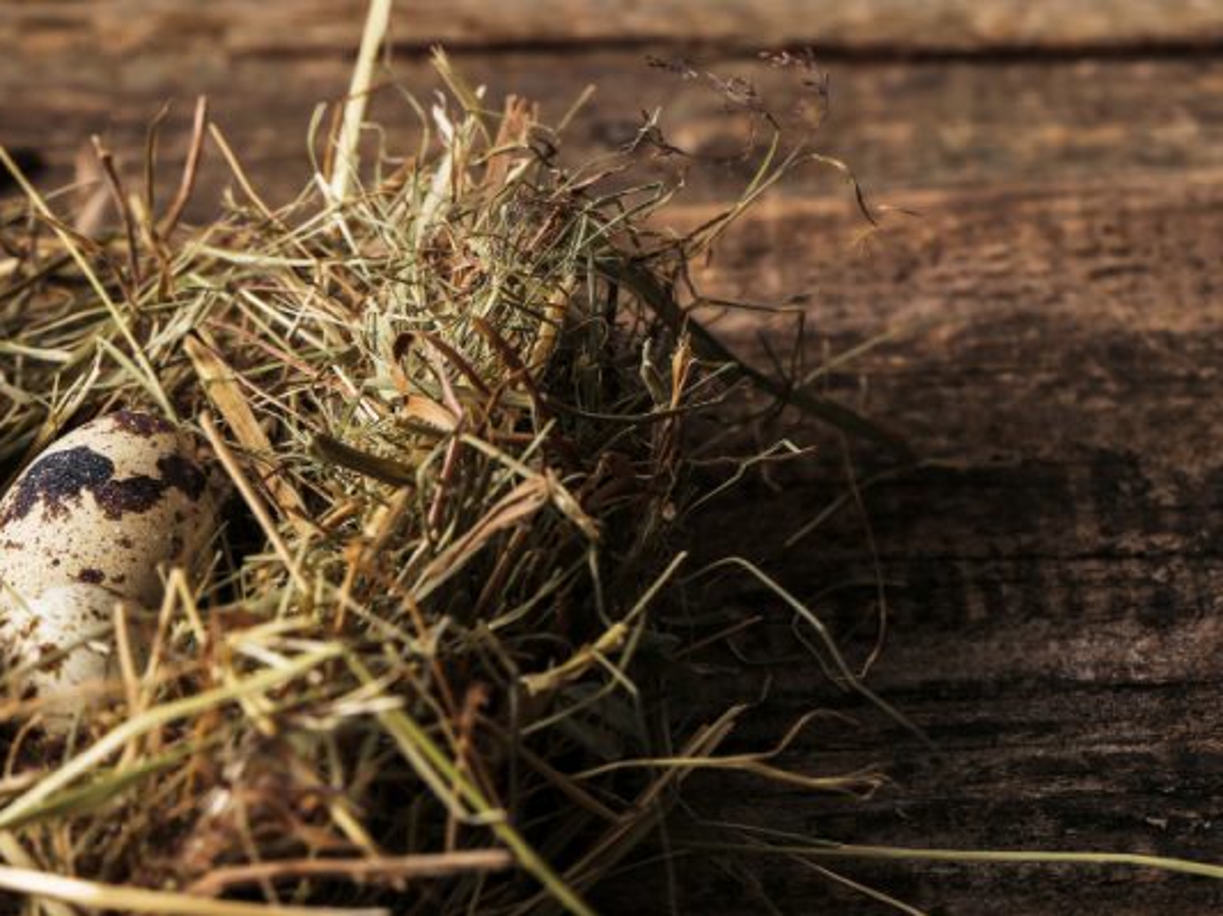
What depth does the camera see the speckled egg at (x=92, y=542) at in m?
0.326 m.
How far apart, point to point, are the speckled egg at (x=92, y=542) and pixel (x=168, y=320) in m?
0.047 m.
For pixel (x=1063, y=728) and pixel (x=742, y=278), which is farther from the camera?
Pixel (x=742, y=278).
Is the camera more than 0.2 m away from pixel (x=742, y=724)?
Yep.
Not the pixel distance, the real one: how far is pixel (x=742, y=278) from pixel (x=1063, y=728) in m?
0.099 m.
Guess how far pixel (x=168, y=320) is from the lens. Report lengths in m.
0.364 m.
